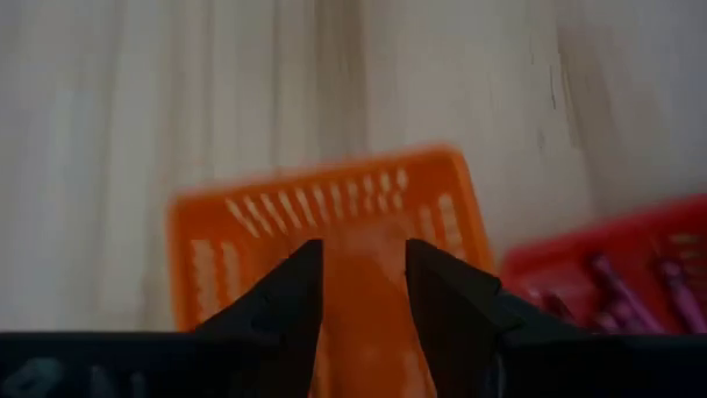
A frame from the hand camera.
jaw tips to the orange tray at pixel <335, 217> forward along the gripper's axis:
73 millimeters
the orange tray at pixel <335, 217> L/R of the gripper:
left
